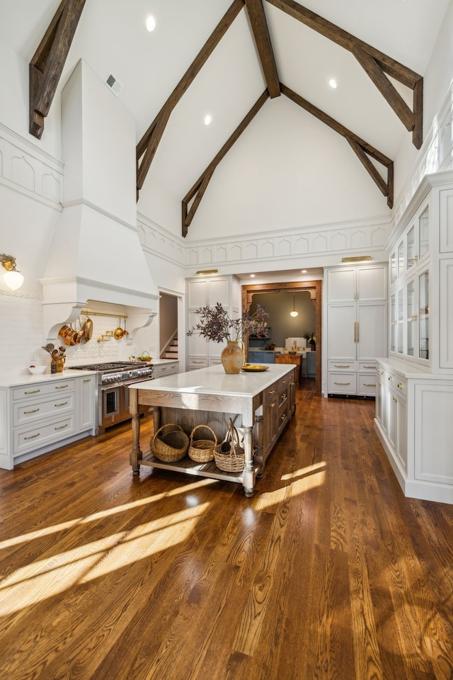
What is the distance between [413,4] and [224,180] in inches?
179

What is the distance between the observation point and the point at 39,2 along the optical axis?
3.20 m

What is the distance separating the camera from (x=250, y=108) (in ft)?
21.6

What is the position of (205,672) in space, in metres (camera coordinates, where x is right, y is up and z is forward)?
(-0.07, -1.19, 1.11)

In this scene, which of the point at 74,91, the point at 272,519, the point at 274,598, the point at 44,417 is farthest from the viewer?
the point at 74,91

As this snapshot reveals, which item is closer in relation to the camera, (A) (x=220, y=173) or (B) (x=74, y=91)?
(B) (x=74, y=91)

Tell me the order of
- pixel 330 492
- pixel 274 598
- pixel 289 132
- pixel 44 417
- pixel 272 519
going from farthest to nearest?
pixel 289 132 > pixel 44 417 > pixel 330 492 > pixel 272 519 > pixel 274 598

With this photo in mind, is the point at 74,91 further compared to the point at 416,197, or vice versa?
the point at 74,91

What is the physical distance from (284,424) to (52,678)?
303cm

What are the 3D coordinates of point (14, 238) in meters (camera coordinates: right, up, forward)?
(-2.40, 1.15, 3.51)

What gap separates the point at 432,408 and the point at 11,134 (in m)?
4.91

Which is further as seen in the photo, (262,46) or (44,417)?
(262,46)

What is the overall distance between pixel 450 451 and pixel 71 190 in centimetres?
487

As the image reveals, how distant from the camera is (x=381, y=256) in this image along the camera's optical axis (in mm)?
6215

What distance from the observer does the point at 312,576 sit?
156 centimetres

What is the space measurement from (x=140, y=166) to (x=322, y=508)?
5749mm

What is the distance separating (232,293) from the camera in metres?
7.33

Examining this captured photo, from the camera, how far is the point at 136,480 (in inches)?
104

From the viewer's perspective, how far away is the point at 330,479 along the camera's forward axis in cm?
264

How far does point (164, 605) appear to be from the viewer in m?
1.39

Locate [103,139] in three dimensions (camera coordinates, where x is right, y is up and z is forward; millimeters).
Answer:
(-1700, 2778, 4297)

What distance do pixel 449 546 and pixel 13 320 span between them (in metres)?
4.31

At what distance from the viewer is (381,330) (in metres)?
6.22
